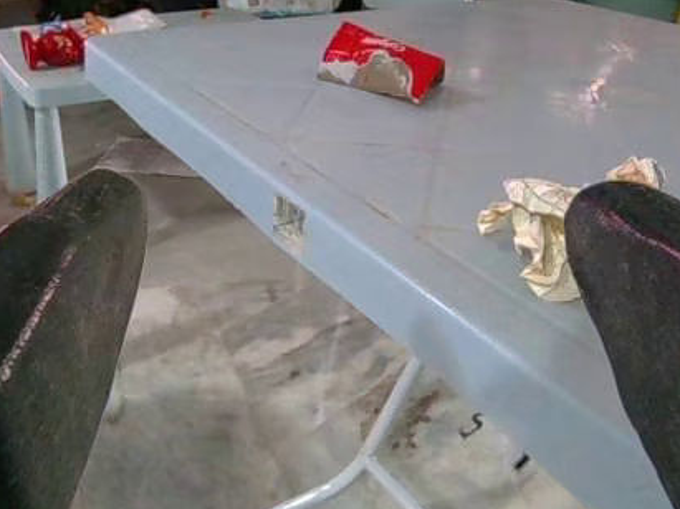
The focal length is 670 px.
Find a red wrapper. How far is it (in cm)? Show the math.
Position in the image: (359, 58)
Edge pixels: (375, 91), (392, 39)
Apparent size = sqrt((392 - 375)^2 + (91 - 39)^2) = 55 px
Physical size: about 4.7 cm
Distance from the camera = focal length * physical size / apparent size = 670 * 4.7 / 55 = 57.3 cm
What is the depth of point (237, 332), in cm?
136.6
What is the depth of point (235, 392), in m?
1.224
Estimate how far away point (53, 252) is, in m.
0.070
